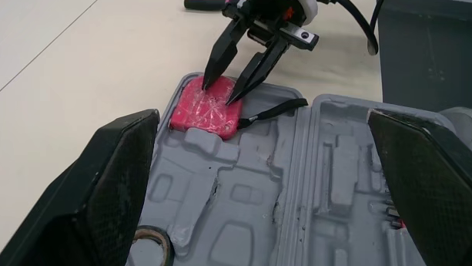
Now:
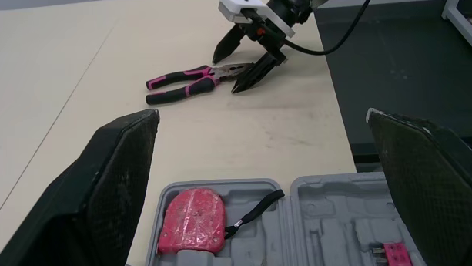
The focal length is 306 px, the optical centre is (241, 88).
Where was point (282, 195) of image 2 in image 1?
[304, 104]
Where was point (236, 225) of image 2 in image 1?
[251, 119]
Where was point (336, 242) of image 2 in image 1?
[348, 156]
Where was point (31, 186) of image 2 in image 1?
[60, 51]
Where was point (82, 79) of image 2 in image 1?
out of view
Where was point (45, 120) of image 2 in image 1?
[83, 2]
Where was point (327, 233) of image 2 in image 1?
[341, 146]
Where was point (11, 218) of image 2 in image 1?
[38, 72]
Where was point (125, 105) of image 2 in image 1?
[163, 4]
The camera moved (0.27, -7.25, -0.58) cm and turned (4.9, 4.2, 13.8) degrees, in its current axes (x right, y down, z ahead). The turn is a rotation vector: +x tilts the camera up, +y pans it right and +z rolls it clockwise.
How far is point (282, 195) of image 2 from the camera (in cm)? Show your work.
Same point in image 1: (304, 104)
Lens distortion: small
With the camera's turn undone = (304, 104) rotated by (-4.9, -4.2, -13.8) degrees = (287, 117)
Shift in y = 117 - 195 = -78 px
Pixels from centre = 117 - 88 = 29 px
Depth = (focal length × move down - pixels from centre × move ahead) / shift = (306 × (-7.25) - 29 × (-0.58)) / (-78) = (-2218.5 - (-16.82)) / (-78) = -2201.68 / (-78) = 28.2 cm
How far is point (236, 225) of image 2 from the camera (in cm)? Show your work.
Same point in image 1: (251, 119)
Lens distortion: small
With the camera's turn undone = (251, 119) rotated by (-4.9, -4.2, -13.8) degrees = (239, 145)
Shift in y = 145 - 225 = -80 px
Pixels from centre = 145 - 88 = 57 px
Depth = (focal length × move down - pixels from centre × move ahead) / shift = (306 × (-7.25) - 57 × (-0.58)) / (-80) = (-2218.5 - (-33.06)) / (-80) = -2185.44 / (-80) = 27.3 cm
